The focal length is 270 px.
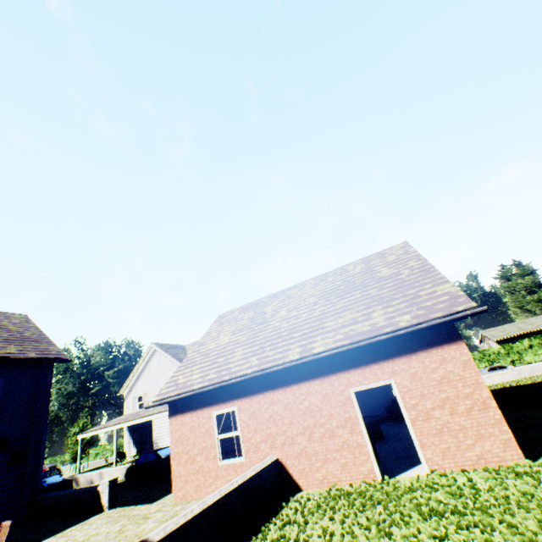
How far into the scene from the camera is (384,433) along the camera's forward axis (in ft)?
40.5

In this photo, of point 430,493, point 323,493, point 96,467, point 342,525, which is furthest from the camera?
point 96,467

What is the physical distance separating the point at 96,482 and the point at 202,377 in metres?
20.5

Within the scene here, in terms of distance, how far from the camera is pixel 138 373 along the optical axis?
31969mm

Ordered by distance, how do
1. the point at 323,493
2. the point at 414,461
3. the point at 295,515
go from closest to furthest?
the point at 295,515 → the point at 323,493 → the point at 414,461

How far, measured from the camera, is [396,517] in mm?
4945

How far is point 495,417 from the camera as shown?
249 inches

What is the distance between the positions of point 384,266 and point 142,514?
12.5 m

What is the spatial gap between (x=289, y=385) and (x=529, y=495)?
5572 mm

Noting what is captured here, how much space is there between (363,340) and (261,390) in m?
3.78

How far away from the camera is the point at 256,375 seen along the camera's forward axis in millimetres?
8805

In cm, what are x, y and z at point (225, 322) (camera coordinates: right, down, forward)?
(-253, 287, 1516)

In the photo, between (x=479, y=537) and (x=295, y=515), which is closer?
(x=479, y=537)

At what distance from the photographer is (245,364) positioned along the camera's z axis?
9742mm

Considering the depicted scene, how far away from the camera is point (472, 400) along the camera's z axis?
6582 millimetres

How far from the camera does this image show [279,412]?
8.55 meters

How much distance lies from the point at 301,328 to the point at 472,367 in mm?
5177

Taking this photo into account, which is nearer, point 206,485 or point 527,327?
point 206,485

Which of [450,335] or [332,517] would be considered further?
[450,335]

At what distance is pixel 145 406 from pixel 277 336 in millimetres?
5770

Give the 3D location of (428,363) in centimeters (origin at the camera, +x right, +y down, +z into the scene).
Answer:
(417, 246, 720)

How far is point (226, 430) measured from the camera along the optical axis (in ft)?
41.8

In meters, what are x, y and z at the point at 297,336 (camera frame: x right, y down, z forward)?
(0.96, 2.37, 9.77)
